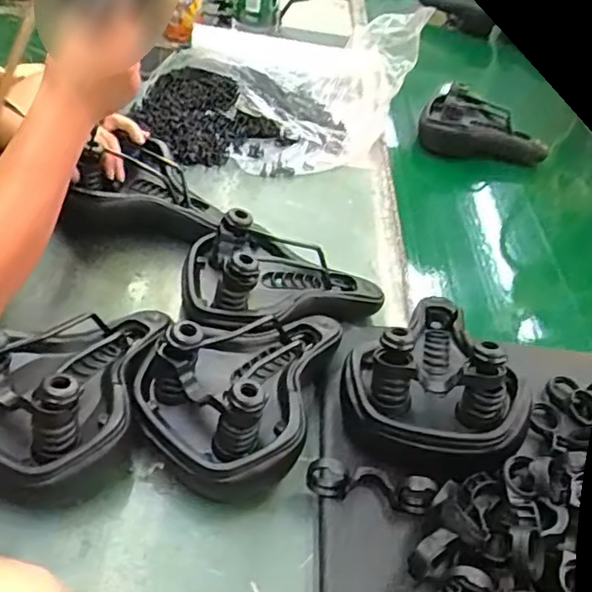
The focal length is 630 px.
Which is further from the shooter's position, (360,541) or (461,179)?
(461,179)

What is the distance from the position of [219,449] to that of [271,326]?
148 millimetres

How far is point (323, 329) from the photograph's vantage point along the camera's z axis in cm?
73.1

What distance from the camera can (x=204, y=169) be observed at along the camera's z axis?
104.4cm

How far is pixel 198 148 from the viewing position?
3.598 feet

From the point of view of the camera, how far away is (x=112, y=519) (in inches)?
22.91

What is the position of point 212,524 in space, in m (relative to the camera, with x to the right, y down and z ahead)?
(-0.079, 0.215, 0.596)

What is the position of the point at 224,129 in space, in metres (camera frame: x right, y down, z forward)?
(-0.127, -0.296, 1.128)

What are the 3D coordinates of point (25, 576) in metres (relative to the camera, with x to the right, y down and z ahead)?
(-0.186, 0.193, 0.436)

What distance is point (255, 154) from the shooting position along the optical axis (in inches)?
43.50

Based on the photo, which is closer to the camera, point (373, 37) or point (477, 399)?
point (477, 399)

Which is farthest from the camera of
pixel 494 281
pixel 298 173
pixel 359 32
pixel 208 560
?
pixel 359 32

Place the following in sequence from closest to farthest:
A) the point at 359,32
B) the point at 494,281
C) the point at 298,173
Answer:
the point at 494,281
the point at 298,173
the point at 359,32

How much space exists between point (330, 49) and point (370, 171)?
0.334 metres

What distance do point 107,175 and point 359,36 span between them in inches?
25.87

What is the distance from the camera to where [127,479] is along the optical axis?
0.617 m

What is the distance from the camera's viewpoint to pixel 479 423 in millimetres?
633

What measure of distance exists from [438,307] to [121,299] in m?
0.392

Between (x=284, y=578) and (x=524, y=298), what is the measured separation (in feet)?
4.101

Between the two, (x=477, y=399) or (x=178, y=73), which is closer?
(x=477, y=399)

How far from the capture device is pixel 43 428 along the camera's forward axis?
0.547 metres

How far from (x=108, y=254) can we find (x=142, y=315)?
0.652 feet

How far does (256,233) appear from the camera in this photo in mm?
770
